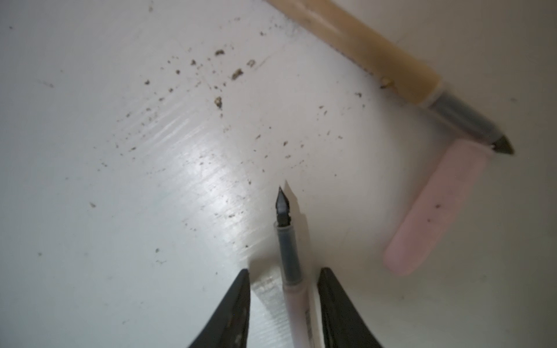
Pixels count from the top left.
**Where would you grab the pale pink cap located at (434,208), its left or right side, to pull it out toward the nearest side edge of the image? Answer in JSON.**
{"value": "right"}

**Placing cropped thumbnails of the pale pink pen located at (297,304) and the pale pink cap located at (434,208) side by side in their original left-to-right order, which would be at the right end, the pale pink cap located at (434,208) or the pale pink pen located at (297,304)? Answer in JSON.**
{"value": "the pale pink cap"}

**A scanner reads this picture one horizontal line at a time, beginning with the top line. Which of the pale pink pen located at (297,304) or the tan pen located at (362,45) does it reach first? Answer in JSON.**
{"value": "the tan pen"}

**If a gradient fades the image to black at its bottom edge, which of the tan pen located at (362,45) or the pale pink cap located at (434,208) would be dimmed more? Answer in JSON.**
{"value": "the pale pink cap"}

